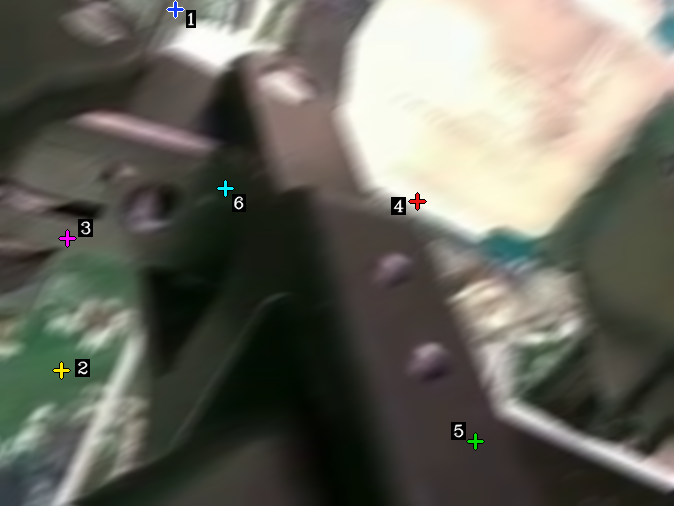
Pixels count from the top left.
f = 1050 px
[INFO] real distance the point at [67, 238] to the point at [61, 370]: 4.2 inches
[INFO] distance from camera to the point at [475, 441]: 2.9 inches
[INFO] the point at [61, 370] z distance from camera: 8.0 inches
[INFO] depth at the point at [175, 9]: 6.0 inches
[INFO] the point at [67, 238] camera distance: 4.0 inches
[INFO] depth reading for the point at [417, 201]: 6.4 inches
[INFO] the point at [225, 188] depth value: 4.1 inches
